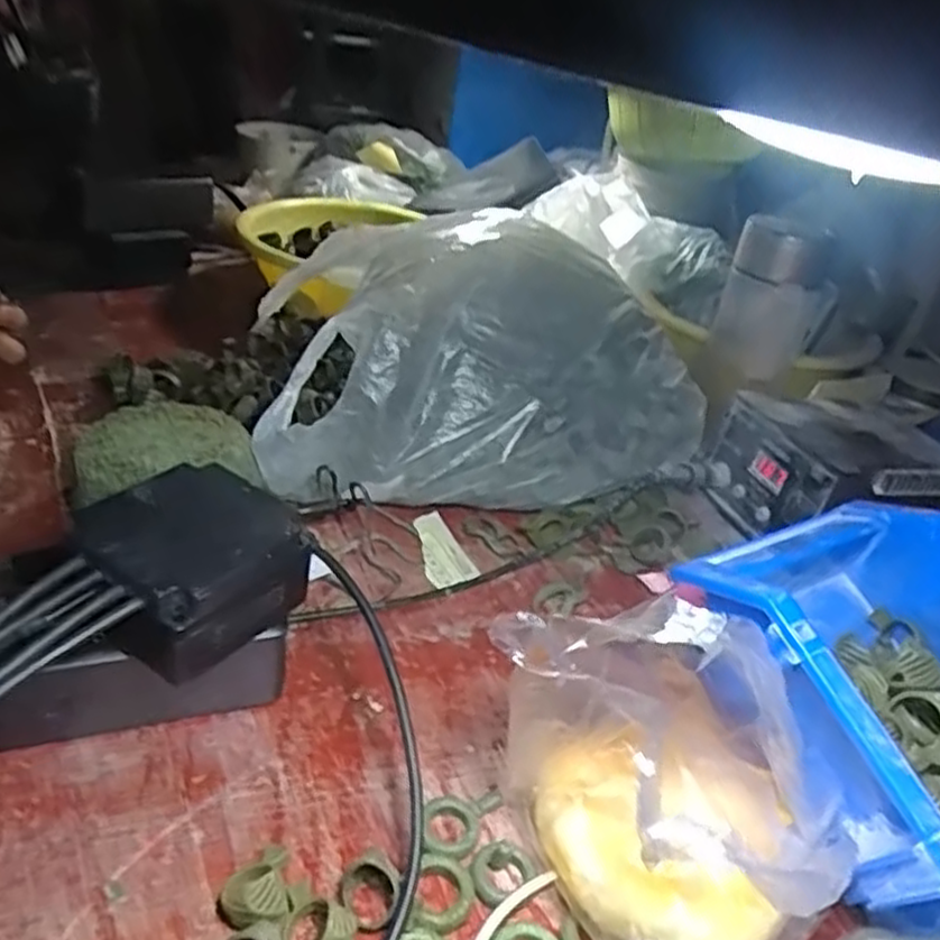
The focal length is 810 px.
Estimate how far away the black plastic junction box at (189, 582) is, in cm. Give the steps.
Edges: (108, 634), (309, 545)
Actual span ≈ 9.6 cm
Span in the image = √((309 - 108)² + (634 - 545)²) = 220 px
Depth = focal length × actual span / span in the image = 810 × 9.6 / 220 = 35.3 cm
